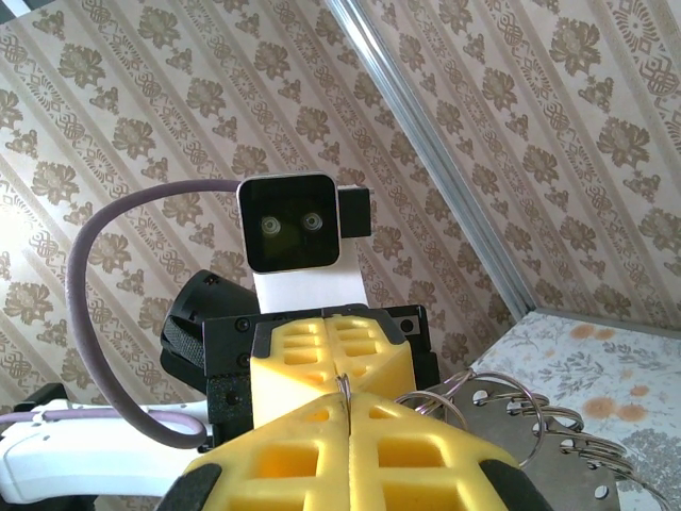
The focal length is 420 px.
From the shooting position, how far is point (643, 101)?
474 millimetres

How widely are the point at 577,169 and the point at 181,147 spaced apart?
641mm

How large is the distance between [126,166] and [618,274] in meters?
0.831

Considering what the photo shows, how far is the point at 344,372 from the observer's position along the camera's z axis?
0.115 meters

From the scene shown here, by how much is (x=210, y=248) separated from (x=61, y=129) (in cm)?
30.1

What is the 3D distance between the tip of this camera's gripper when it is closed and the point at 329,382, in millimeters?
18

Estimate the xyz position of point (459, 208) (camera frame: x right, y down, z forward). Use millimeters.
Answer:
(241, -98, 867)

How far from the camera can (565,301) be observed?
2.676 feet

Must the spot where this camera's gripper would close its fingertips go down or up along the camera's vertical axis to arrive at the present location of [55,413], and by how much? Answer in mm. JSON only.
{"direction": "down", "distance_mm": 92}

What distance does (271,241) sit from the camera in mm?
180

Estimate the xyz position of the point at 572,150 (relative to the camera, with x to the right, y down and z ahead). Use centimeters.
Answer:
(33.1, -15.1, 59.4)

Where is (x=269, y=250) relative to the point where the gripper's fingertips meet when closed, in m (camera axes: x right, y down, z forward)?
(-0.033, -0.038, 0.088)

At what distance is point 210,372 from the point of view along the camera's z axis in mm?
172

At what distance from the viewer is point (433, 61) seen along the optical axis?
715 mm

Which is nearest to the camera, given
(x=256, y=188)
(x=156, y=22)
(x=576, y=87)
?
(x=256, y=188)

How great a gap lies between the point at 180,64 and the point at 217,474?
0.798 meters

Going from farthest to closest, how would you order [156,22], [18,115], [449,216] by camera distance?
[449,216] > [156,22] > [18,115]

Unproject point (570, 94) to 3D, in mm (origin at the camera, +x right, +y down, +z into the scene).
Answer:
(300, -212, 543)

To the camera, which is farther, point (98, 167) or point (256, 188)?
point (98, 167)

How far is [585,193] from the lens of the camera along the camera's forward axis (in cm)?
62.1

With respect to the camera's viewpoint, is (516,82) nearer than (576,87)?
No

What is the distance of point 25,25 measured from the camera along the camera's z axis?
647mm

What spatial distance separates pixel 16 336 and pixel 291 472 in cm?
77.7

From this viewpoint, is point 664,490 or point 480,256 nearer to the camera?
point 664,490

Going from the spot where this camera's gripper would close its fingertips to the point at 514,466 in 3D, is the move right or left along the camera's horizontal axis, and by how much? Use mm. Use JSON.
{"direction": "right", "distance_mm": 24}

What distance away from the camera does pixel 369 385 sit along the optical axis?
11.0 centimetres

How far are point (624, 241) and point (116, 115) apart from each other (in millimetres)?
831
